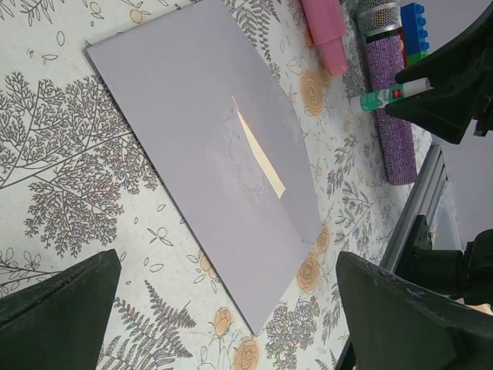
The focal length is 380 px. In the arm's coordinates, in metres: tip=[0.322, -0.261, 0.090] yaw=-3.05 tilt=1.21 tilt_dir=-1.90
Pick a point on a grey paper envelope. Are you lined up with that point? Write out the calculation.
Grey paper envelope: at (181, 67)
Going straight down, the gripper lands at: (119, 261)
Error right in the image ≈ 0.034 m
Error up in the image ≈ 0.124 m
Image right, in the arm's axes = (cos(yaw), sin(yaw)) = (cos(-3.05), sin(-3.05)) = (-0.996, -0.091)
Image up, in the arm's axes = (-sin(yaw), cos(yaw)) = (0.091, -0.996)
Move = error right × image right + error up × image up = 0.034 × (-0.996, -0.091) + 0.124 × (0.091, -0.996) = (-0.023, -0.127) m
Goal = tip + move = (0.322, -0.261) + (-0.023, -0.127) = (0.299, -0.388) m
Distance to move = √((-0.023)² + (-0.127)²) = 0.129 m
Lined up (within 0.02 m)? 0.129 ≥ 0.02, so no
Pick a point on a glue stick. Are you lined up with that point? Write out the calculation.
Glue stick: at (370, 102)
Going straight down, the gripper lands at: (119, 261)
Error right in the image ≈ 0.286 m
Error up in the image ≈ 0.180 m
Image right, in the arm's axes = (cos(yaw), sin(yaw)) = (cos(-3.05), sin(-3.05)) = (-0.996, -0.091)
Image up, in the arm's axes = (-sin(yaw), cos(yaw)) = (0.091, -0.996)
Move = error right × image right + error up × image up = 0.286 × (-0.996, -0.091) + 0.180 × (0.091, -0.996) = (-0.268, -0.205) m
Goal = tip + move = (0.322, -0.261) + (-0.268, -0.205) = (0.054, -0.466) m
Distance to move = √((-0.268)² + (-0.205)²) = 0.337 m
Lined up (within 0.02 m)? 0.337 ≥ 0.02, so no
